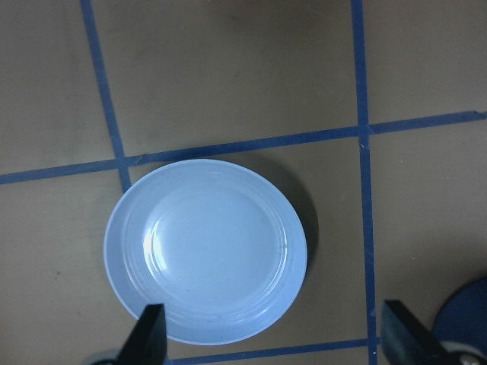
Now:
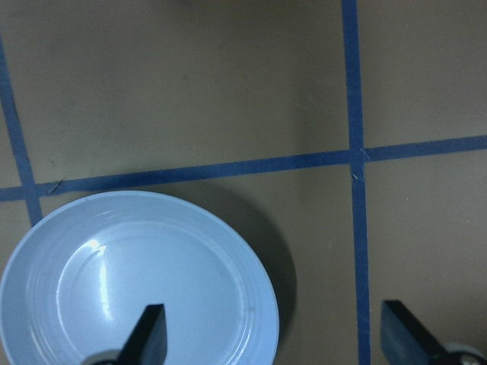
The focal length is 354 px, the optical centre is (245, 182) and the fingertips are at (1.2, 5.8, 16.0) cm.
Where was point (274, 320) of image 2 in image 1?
[303, 253]
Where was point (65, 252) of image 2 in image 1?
[148, 207]
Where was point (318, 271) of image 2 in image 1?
[335, 217]
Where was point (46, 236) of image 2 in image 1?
[136, 196]
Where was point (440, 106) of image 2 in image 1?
[426, 91]
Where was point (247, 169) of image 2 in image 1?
[282, 142]
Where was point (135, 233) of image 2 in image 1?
[199, 191]
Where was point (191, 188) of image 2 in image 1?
[241, 157]
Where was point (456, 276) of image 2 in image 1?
[439, 219]
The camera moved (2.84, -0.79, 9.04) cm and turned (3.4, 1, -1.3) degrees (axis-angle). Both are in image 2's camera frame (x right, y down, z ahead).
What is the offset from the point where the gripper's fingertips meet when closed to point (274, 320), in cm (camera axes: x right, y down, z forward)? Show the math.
In image 1: (303, 253)
Lens distortion: small
Corrected for the turn = (303, 253) rotated by (-3.4, -1, 1.3) degrees = (296, 276)
Shift in y = 276 − 320 = -44 px
Pixels from centre = 276 − 182 = 94 px
Depth = (focal length × move down − pixels from centre × move ahead) / shift = (354 × (-0.79) − 94 × 9.04) / (-44) = (-279.66 − 849.76) / (-44) = -1129.42 / (-44) = 25.7 cm
Right of the camera = (x − centre x) × depth / focal length = (274 − 245) × 25.7 / 354 = 2.1 cm
Down from the camera = (y − centre y) × depth / focal length = (320 − 182) × 25.7 / 354 = 10.0 cm
From the fingertips = (right, down, depth) − fingertips = (2.1, 10.0, 25.7) − (1.2, 5.8, 16.0) = (0.9, 4.2, 9.7) cm
Is that point where the fingertips would close? no
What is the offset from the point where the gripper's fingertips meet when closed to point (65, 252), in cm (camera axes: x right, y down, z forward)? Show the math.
In image 1: (148, 207)
Lens distortion: small
Corrected for the turn = (148, 207) rotated by (-3.4, -1, 1.3) degrees = (140, 226)
Shift in x = 140 − 65 = 75 px
Pixels from centre = 140 − 245 = -105 px
Depth = (focal length × move right − pixels from centre × move ahead) / shift = (354 × 2.84 − (-105) × 9.04) / 75 = (1005.36 − (-949.2)) / 75 = 1954.56 / 75 = 26.1 cm
Right of the camera = (x − centre x) × depth / focal length = (65 − 245) × 26.1 / 354 = -13.3 cm
Down from the camera = (y − centre y) × depth / focal length = (252 − 182) × 26.1 / 354 = 5.2 cm
From the fingertips = (right, down, depth) − fingertips = (-13.3, 5.2, 26.1) − (1.2, 5.8, 16.0) = (-14.5, -0.6, 10.1) cm
Is that point where the fingertips would close? no
